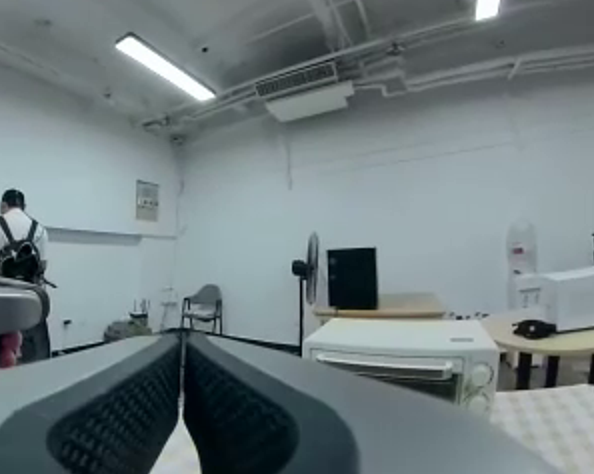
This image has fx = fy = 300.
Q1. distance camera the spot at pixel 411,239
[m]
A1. 3.41 m

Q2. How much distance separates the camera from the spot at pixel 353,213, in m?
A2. 3.61 m

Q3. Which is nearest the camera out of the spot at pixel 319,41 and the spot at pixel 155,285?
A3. the spot at pixel 319,41

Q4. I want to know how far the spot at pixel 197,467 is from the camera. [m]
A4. 0.58 m

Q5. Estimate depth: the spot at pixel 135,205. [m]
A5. 3.60 m

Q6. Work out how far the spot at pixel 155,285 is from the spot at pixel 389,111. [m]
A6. 3.80 m

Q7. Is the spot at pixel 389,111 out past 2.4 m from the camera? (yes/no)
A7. yes

